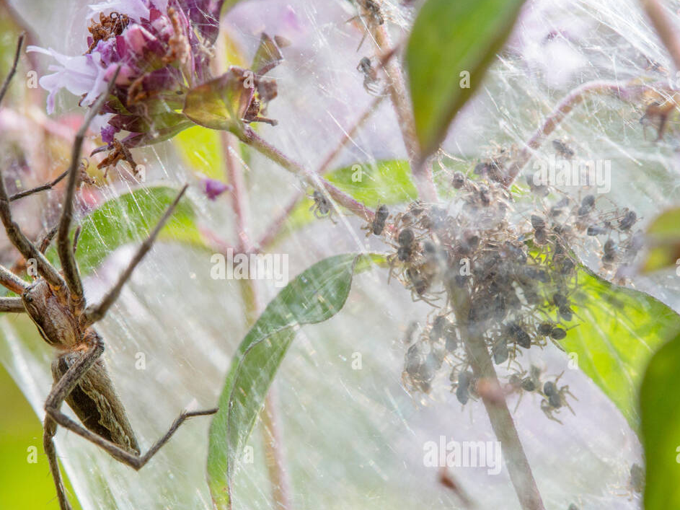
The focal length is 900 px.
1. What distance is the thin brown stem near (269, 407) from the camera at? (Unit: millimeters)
68 millimeters
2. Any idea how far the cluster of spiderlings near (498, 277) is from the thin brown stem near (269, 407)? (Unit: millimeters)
22 millimeters
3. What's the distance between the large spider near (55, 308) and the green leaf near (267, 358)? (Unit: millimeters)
21 millimeters
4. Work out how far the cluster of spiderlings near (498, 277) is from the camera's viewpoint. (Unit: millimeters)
53 millimeters
